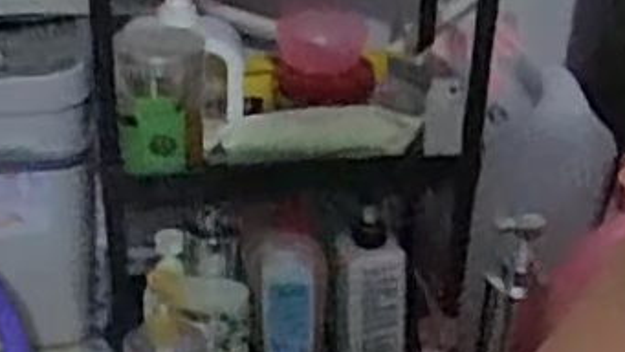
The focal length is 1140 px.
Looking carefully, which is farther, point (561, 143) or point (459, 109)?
point (561, 143)

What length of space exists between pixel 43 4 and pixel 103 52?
173mm

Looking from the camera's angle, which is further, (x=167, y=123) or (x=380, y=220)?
(x=380, y=220)

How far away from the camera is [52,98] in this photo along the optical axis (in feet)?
3.847

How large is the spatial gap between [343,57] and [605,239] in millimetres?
406

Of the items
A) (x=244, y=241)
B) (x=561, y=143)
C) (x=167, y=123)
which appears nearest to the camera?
(x=167, y=123)

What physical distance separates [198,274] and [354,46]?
0.377 meters

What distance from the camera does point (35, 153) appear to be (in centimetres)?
117.1

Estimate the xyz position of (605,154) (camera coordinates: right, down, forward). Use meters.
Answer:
(0.314, -0.021, 1.272)

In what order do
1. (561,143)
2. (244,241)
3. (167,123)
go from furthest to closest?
(561,143), (244,241), (167,123)

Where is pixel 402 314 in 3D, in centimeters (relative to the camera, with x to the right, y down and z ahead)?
(9.3, 14.4, 119.5)

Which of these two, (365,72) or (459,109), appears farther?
(365,72)

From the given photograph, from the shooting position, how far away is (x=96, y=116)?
120.4 cm

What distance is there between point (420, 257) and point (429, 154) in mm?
134

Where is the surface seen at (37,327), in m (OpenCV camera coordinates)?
(-0.319, 0.175, 1.293)

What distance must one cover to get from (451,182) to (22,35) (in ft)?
1.744

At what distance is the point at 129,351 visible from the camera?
100.4 cm

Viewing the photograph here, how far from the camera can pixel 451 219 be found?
1175mm

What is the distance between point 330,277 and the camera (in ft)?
3.755

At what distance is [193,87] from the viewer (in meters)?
1.061

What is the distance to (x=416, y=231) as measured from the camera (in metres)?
1.171

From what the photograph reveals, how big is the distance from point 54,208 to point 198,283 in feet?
0.672

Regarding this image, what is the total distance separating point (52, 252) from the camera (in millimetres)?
1254
